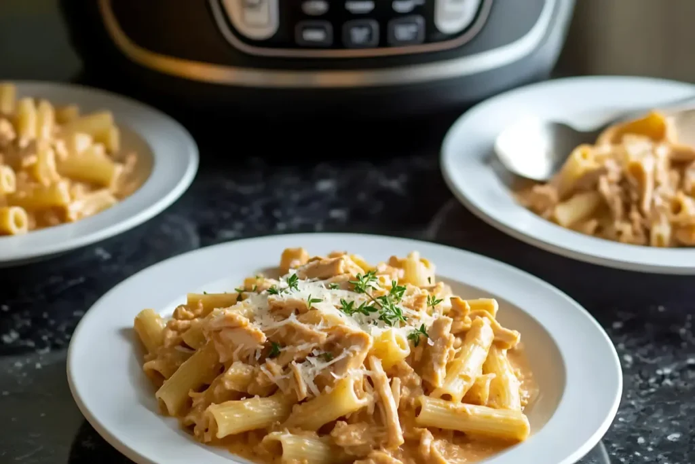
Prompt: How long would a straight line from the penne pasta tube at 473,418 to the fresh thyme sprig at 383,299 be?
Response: Approx. 6.6 centimeters.

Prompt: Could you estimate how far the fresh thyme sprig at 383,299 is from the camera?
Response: Approx. 58.4 centimeters.

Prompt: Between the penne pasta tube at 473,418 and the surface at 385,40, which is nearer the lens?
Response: The penne pasta tube at 473,418.

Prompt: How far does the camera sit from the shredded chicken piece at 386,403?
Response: Approx. 55.3 centimeters.

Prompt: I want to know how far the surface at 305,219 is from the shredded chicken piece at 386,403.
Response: Approx. 23.8 centimeters.

